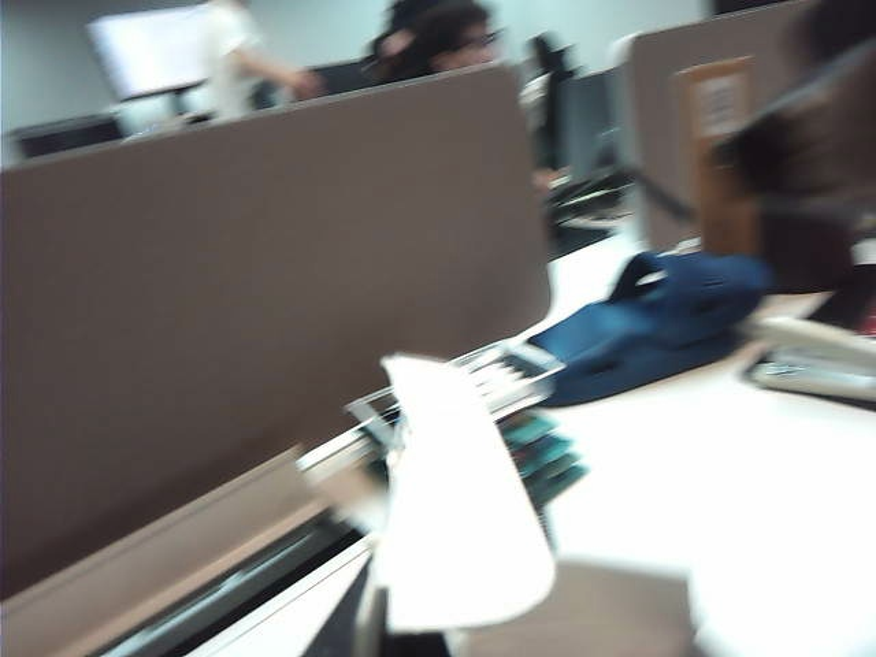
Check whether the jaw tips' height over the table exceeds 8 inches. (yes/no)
Yes
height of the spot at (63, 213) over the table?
Approx. 12.0 inches
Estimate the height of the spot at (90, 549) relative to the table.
Approx. 1.7 inches
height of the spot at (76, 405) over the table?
Approx. 6.5 inches
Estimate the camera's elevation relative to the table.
Approx. 13.3 inches
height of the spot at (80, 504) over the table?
Approx. 3.3 inches
